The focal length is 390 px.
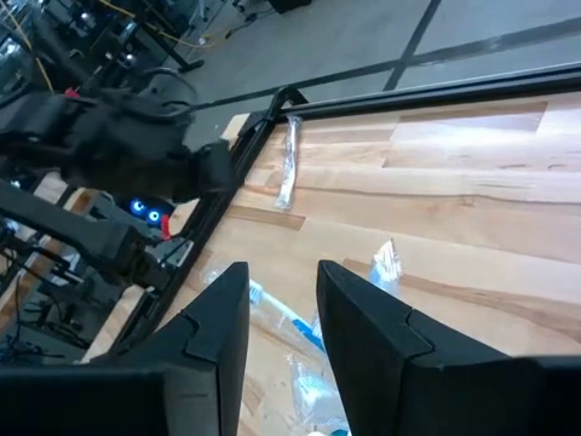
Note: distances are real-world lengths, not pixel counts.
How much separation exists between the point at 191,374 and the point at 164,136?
356 millimetres

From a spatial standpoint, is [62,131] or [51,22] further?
[51,22]

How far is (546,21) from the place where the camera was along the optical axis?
170.8 cm

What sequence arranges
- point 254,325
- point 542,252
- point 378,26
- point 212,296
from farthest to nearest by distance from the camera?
point 378,26 → point 254,325 → point 542,252 → point 212,296

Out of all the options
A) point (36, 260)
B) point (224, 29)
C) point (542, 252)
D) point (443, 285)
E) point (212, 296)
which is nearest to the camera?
point (212, 296)

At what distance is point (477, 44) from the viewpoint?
1.889 m

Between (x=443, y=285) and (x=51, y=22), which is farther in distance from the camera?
(x=51, y=22)

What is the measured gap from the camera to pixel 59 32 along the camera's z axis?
3651mm

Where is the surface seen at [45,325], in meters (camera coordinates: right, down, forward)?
(-1.011, 0.443, 1.529)

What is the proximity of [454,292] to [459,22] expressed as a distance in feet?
6.848

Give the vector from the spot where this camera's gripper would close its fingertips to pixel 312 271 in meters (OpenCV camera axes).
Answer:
(0.027, 0.050, 0.394)

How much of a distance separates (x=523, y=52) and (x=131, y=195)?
1.821 meters

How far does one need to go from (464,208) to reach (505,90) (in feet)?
0.492

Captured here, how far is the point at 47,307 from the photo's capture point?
1602 millimetres

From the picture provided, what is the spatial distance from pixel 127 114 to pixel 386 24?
2491 mm

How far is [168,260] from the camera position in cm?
69.0

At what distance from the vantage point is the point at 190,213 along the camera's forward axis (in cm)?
75.0

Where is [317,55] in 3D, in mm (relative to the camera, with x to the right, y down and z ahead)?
(187, -1160, 2823)

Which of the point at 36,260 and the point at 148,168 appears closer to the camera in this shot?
the point at 148,168

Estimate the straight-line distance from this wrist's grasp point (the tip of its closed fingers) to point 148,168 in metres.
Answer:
0.316

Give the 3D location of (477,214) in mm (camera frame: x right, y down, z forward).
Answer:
(185, -3, 411)

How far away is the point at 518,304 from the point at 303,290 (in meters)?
0.232

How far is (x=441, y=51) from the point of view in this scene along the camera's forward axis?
202.1 centimetres

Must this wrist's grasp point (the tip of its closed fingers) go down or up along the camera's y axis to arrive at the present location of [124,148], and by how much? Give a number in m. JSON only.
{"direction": "up", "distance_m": 0.081}

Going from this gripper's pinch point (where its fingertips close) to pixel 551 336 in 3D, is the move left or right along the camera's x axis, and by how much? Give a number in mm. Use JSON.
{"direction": "right", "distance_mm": 198}

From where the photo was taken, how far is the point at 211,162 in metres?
0.429

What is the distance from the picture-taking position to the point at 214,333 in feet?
0.214
